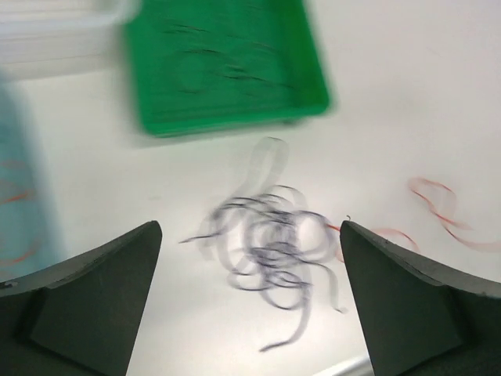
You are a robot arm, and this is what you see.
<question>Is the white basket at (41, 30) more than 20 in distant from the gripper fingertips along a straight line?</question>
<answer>No</answer>
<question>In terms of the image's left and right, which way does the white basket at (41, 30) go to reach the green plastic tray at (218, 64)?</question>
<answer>right</answer>
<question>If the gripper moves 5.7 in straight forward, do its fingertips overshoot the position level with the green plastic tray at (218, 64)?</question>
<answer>No</answer>
